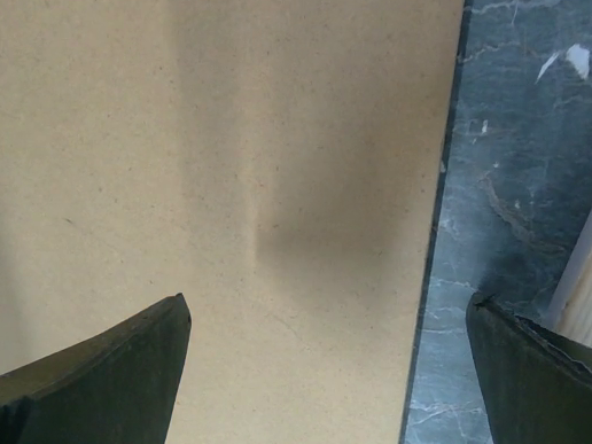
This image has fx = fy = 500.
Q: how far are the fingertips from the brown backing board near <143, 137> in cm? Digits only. 9.3
